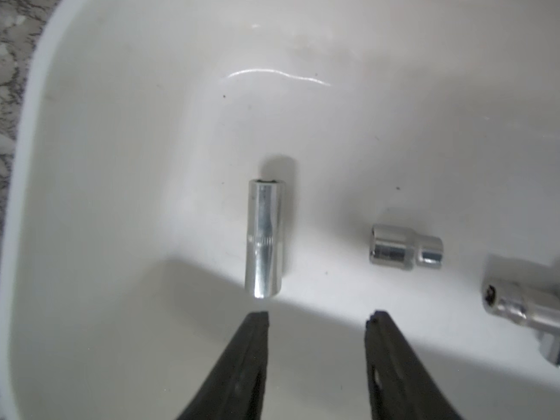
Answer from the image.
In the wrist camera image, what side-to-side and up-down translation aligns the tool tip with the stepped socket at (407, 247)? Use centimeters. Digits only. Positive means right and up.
4.0, 0.7
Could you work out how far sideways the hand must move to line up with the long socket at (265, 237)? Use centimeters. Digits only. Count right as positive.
-2.1
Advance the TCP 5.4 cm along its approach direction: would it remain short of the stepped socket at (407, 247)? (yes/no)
No
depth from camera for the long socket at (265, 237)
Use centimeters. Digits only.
13.6
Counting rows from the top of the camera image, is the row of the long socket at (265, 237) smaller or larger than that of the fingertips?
Smaller
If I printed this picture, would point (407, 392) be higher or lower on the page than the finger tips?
Lower
